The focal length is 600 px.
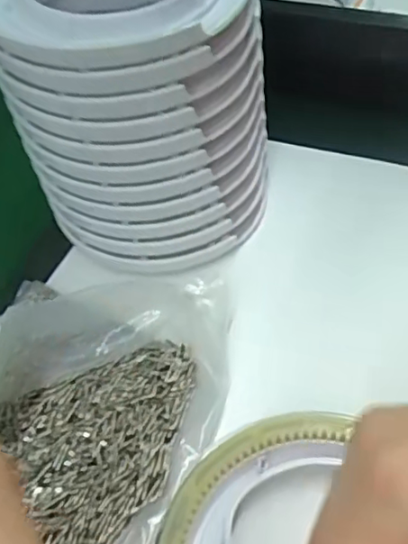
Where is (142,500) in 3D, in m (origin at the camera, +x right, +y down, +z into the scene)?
(-0.025, 0.095, 0.251)

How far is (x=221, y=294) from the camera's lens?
31.1cm

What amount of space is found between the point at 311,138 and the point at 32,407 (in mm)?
253

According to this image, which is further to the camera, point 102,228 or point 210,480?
point 102,228

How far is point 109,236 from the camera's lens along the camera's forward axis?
0.33 meters

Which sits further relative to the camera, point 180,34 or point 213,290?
point 213,290

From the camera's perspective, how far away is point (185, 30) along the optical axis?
0.24m

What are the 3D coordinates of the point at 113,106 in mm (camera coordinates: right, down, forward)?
(-40, -72, 263)

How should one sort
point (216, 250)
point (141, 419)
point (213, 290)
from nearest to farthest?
point (141, 419)
point (213, 290)
point (216, 250)

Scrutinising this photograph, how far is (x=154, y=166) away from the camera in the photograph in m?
0.29

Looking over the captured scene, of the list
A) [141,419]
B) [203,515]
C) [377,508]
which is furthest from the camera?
[141,419]

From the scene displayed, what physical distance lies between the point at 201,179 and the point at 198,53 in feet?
0.22

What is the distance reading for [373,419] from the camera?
0.20 metres

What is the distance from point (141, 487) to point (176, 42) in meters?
0.19

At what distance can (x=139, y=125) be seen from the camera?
272 mm

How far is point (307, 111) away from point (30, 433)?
0.905 feet

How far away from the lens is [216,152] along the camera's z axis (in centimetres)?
30.2

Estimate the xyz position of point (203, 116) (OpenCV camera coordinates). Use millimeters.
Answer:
(0, -73, 282)

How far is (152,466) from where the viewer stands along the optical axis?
0.26 meters

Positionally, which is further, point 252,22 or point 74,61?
point 252,22

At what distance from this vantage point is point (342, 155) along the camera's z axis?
404mm

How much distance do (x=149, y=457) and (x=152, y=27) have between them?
0.602 ft

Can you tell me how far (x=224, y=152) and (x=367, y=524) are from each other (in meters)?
0.20
